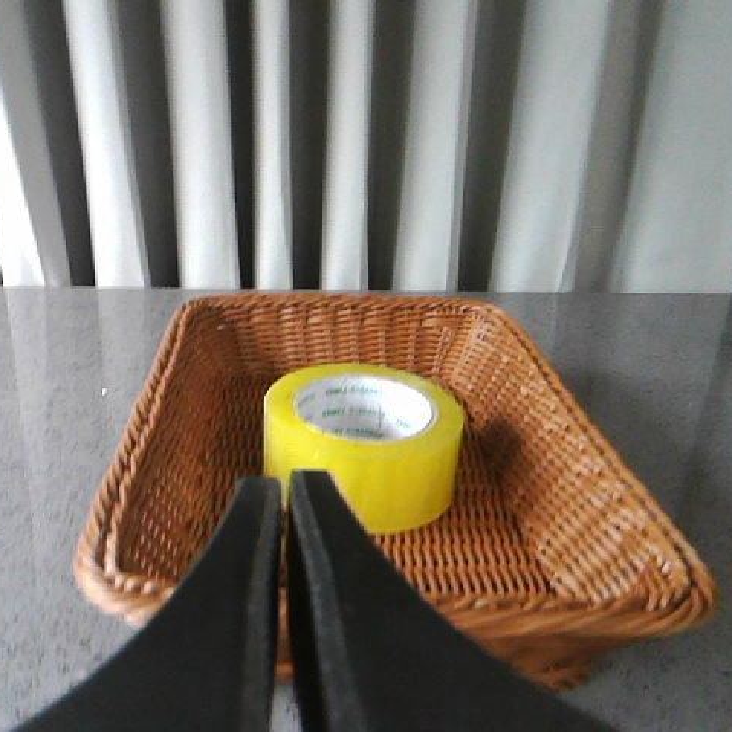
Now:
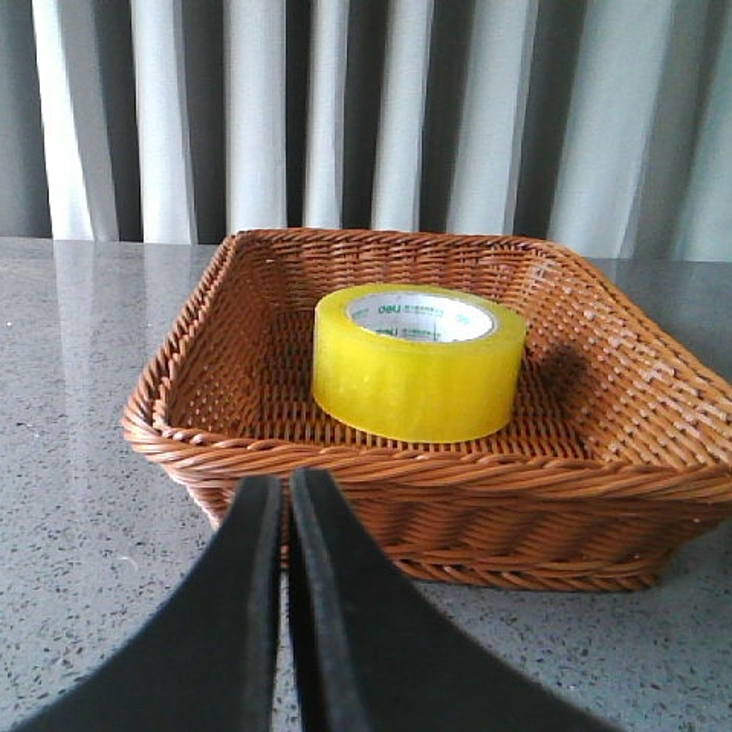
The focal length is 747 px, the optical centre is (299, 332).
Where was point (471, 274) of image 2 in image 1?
[416, 335]
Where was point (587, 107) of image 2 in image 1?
[527, 153]
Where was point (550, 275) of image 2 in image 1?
[490, 340]
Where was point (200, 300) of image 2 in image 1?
[151, 398]
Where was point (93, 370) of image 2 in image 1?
[49, 451]
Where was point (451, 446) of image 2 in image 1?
[396, 538]
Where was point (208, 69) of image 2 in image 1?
[157, 116]
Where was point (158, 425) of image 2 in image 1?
[109, 571]
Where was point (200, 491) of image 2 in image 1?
hidden
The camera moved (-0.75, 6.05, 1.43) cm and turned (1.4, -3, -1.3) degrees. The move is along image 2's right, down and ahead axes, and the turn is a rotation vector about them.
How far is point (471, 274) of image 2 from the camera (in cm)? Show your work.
Same point in image 1: (416, 335)
Lens distortion: small
With the camera's turn undone = (416, 335) rotated by (-1.4, 3, 1.3) degrees = (456, 357)
Disparity in y = 357 − 274 = 83 px
Pixels from centre = 357 − 332 = 25 px
Depth = (focal length × move down − pixels from centre × move ahead) / disparity = (747 × 6.05 − 25 × 1.43) / 83 = (4519.35 − 35.75) / 83 = 4483.6 / 83 = 54.0 cm
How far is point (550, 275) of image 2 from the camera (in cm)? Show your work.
Same point in image 1: (490, 340)
Lens distortion: small
With the camera's turn undone = (490, 340) rotated by (-1.4, 3, 1.3) degrees = (532, 363)
Disparity in y = 363 − 275 = 88 px
Pixels from centre = 363 − 332 = 31 px
Depth = (focal length × move down − pixels from centre × move ahead) / disparity = (747 × 6.05 − 31 × 1.43) / 88 = (4519.35 − 44.33) / 88 = 4475.02 / 88 = 50.9 cm
